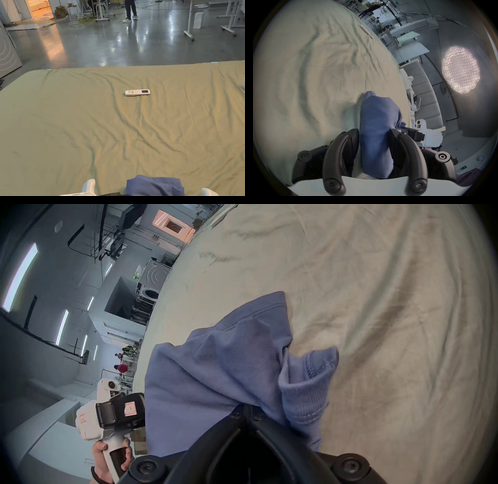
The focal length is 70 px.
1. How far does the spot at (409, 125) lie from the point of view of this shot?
about 18.5 inches
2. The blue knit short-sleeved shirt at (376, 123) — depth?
about 4.3 inches
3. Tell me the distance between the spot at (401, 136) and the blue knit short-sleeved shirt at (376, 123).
about 1.9 inches
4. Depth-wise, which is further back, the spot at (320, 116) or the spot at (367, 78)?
the spot at (367, 78)
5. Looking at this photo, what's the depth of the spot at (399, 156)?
about 2.4 inches
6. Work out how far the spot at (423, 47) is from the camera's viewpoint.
about 82.8 inches
